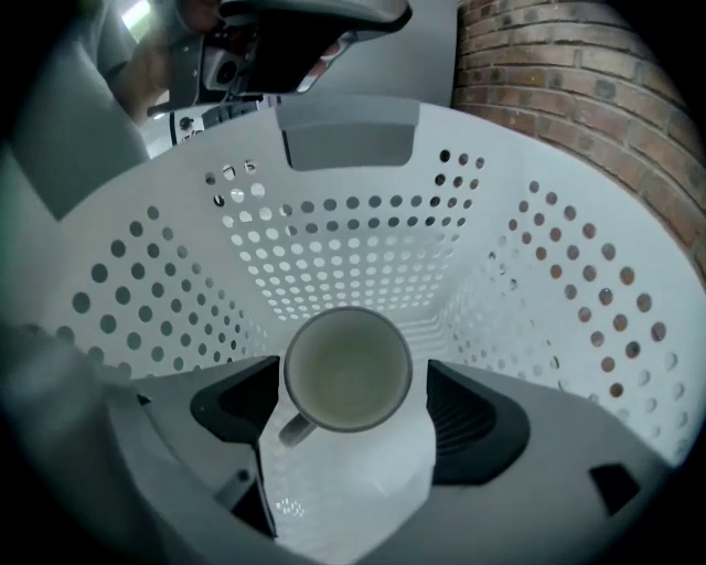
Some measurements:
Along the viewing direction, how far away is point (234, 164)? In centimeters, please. About 7.9 cm
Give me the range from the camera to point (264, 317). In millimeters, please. About 178 mm
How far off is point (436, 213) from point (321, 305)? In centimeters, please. About 14.5 cm
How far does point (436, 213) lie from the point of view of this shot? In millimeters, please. About 120 mm
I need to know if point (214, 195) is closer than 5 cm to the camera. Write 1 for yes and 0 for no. 0
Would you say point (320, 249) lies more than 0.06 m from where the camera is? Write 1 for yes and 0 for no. 1
